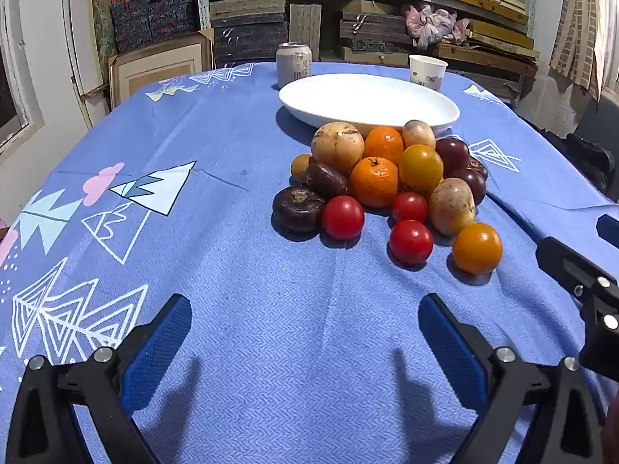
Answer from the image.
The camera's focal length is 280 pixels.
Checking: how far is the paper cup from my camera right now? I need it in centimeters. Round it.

Somewhere near 39 cm.

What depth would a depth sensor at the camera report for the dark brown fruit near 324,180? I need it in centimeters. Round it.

That's 21 cm.

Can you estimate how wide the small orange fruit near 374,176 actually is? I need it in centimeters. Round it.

About 4 cm, judging by the image.

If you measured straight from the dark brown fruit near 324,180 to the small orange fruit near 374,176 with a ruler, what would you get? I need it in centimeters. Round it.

It's about 4 cm.

